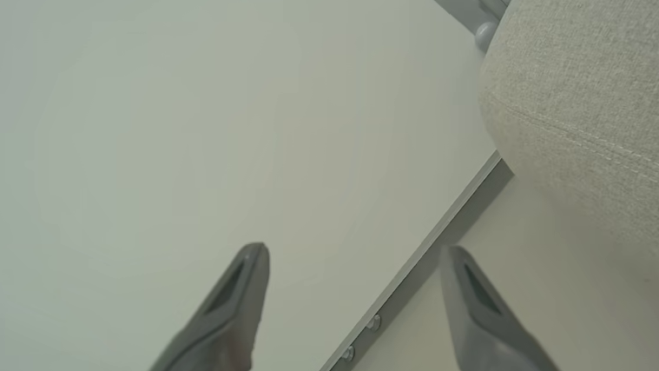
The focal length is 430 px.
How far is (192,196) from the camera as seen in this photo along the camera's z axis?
72.1cm

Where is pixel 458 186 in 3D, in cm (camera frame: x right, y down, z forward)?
(23.5, 0.2, 77.3)

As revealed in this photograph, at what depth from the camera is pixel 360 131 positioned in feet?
2.348

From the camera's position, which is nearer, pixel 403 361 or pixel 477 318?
pixel 477 318

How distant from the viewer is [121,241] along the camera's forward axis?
2.406 ft

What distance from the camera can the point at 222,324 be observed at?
8.0 centimetres

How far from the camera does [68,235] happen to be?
716mm

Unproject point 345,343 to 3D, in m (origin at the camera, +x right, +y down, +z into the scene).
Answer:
(0.037, 0.344, 0.885)

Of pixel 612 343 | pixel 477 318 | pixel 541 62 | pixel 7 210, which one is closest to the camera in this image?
pixel 477 318

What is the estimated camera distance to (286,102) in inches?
27.03

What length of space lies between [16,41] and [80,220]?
0.892ft

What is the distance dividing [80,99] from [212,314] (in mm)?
670

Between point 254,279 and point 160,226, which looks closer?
point 254,279

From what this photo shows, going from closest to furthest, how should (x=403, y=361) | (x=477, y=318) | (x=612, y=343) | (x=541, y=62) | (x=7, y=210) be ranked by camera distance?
(x=477, y=318) → (x=541, y=62) → (x=612, y=343) → (x=7, y=210) → (x=403, y=361)

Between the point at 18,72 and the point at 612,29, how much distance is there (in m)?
0.699

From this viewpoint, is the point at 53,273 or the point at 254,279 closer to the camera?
the point at 254,279

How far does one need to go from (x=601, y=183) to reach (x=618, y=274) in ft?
1.207

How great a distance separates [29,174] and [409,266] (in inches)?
26.37

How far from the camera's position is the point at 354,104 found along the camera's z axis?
0.699 metres

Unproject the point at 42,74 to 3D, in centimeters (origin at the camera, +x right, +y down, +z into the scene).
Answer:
(-40.1, -15.4, 62.3)

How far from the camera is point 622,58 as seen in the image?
0.248m

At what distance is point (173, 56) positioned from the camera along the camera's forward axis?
64.3cm

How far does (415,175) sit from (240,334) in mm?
697
